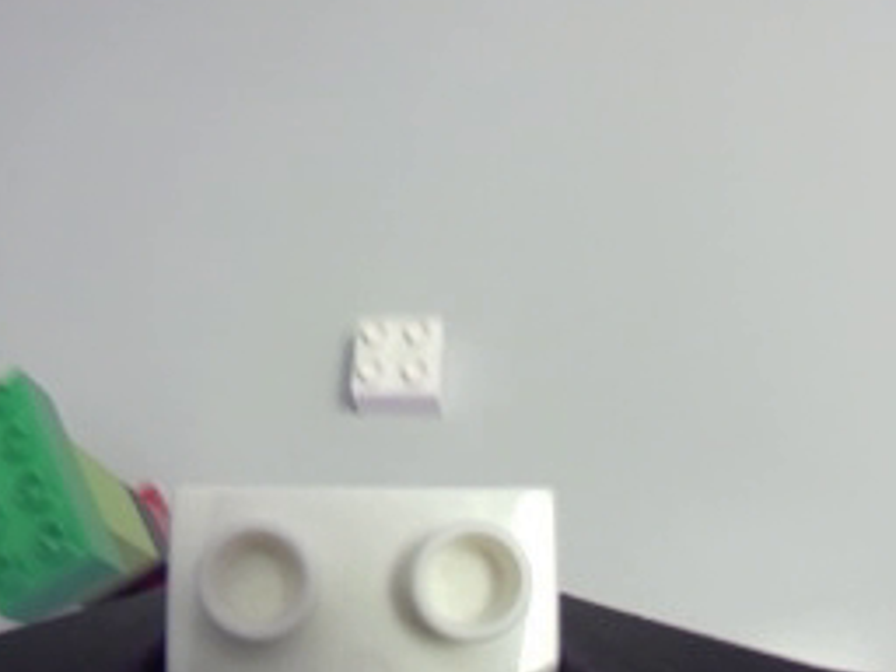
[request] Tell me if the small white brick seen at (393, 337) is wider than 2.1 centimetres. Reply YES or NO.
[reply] YES
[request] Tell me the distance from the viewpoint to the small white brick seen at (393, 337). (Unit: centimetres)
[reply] approx. 29 centimetres
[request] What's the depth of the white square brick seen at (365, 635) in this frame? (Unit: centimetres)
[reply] approx. 7 centimetres
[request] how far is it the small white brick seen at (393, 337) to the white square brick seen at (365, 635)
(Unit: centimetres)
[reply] approx. 22 centimetres
